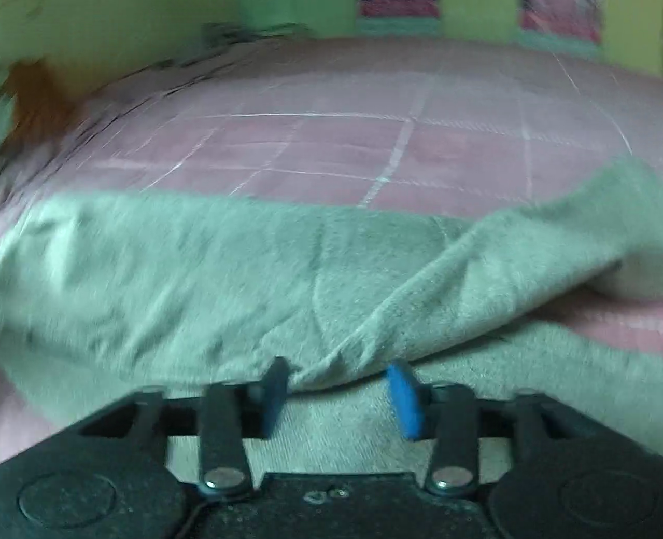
Is it the pink checked bed @ <402, 130> or the pants @ <226, 276> that's farther from the camera?
Options: the pants | the pink checked bed
Answer: the pink checked bed
Is it the surface at <188, 43> or the surface at <643, 394> that's farther from the camera?
Options: the surface at <643, 394> | the surface at <188, 43>
Answer: the surface at <188, 43>
Is it the surface at <498, 164> or the surface at <436, 341> that's farther from the camera?
Options: the surface at <498, 164> | the surface at <436, 341>
Answer: the surface at <498, 164>
Is it the surface at <246, 369> or the surface at <259, 144> that's farther from the camera?
Options: the surface at <246, 369> | the surface at <259, 144>
Answer: the surface at <259, 144>
how far away is the surface at <607, 302> from the camera in this shot
Options: 0.03 m | 0.13 m | 0.06 m | 0.27 m
Answer: 0.27 m
